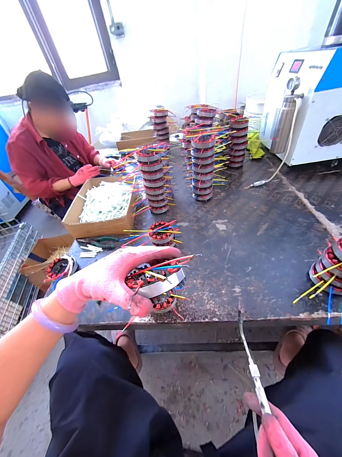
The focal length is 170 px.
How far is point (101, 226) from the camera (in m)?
0.733
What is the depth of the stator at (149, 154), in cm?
61.0
